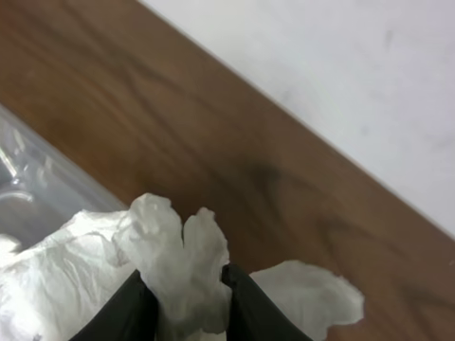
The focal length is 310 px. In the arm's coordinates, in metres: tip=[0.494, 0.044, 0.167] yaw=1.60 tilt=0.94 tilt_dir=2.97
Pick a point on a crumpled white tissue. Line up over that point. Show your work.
Crumpled white tissue: pixel (164, 256)
Where the gripper would land: (183, 280)
Gap right in the image: about -0.009 m
Gap up in the image: about 0.004 m
Image right, in the arm's axes = (cos(yaw), sin(yaw)) = (cos(1.60), sin(1.60)) = (-0.029, 1.000)
Image up, in the arm's axes = (-sin(yaw), cos(yaw)) = (-1.000, -0.029)
Move = gap right * image right + gap up * image up = -0.009 * (-0.029, 1.000) + 0.004 * (-1.000, -0.029) = (-0.004, -0.009) m
Target = tip + move = (0.494, 0.044) + (-0.004, -0.009) = (0.490, 0.035) m
Length of the move = sqrt((-0.004)^2 + (-0.009)^2) = 0.010 m
Lined up before moving (within 0.02 m)? 0.010 < 0.02, so yes
